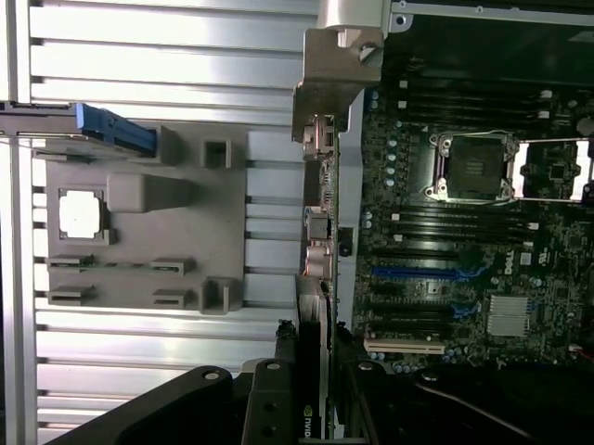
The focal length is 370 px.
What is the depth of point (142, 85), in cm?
39.7
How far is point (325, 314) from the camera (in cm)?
13.6
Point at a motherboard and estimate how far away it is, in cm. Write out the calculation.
Position in the image: (475, 250)
Opposite edges: (469, 363), (483, 82)
Span in the image = sqrt((483 - 469)^2 + (363 - 82)^2) = 281 px
Actual span ≈ 30.7 cm
Distance from the camera = focal length * actual span / span in the image = 370 * 30.7 / 281 = 40.4 cm
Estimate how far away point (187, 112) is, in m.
0.400
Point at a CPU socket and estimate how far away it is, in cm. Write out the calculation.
Position in the image: (473, 173)
Opposite edges: (435, 164), (512, 169)
Span in the image = sqrt((512 - 435)^2 + (169 - 164)^2) = 77 px
Actual span ≈ 8.2 cm
Distance from the camera = focal length * actual span / span in the image = 370 * 8.2 / 77 = 39.4 cm
